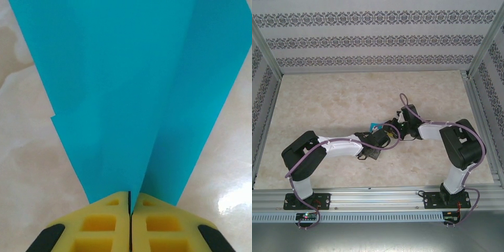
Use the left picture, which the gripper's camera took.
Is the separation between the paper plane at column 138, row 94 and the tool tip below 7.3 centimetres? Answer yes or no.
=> yes
